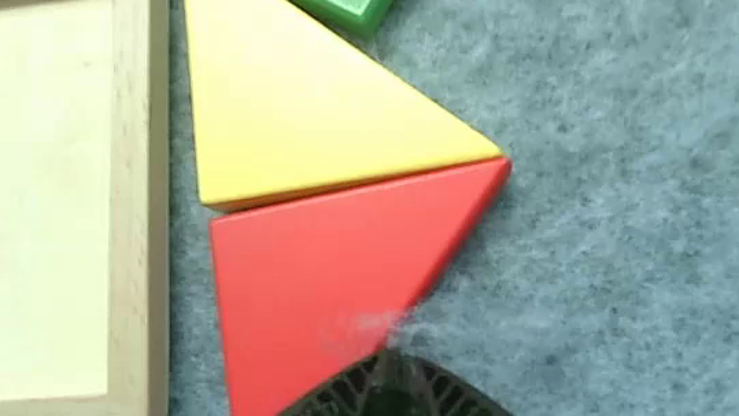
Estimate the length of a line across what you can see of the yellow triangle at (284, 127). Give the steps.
Physical size ≈ 4.6 cm
Edge pixels: (229, 208), (344, 41)
Apparent size = √((344 − 229)² + (208 − 41)²) = 203 px
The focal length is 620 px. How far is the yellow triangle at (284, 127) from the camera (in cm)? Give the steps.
Depth = focal length × physical size / apparent size = 620 × 4.6 / 203 = 14.0 cm
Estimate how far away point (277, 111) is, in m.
0.140
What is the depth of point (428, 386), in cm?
11.3
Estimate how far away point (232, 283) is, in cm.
13.4
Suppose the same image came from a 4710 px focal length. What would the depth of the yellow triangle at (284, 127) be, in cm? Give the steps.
Depth = focal length × physical size / apparent size = 4710 × 4.6 / 203 = 106.7 cm
